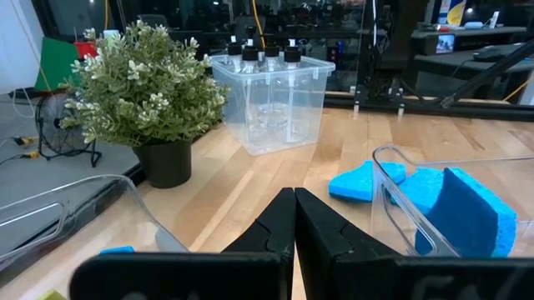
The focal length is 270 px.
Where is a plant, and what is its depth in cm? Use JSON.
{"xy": [147, 87], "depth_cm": 31.0}
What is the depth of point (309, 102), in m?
0.489
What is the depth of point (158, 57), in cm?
32.6
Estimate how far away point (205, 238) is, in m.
0.311
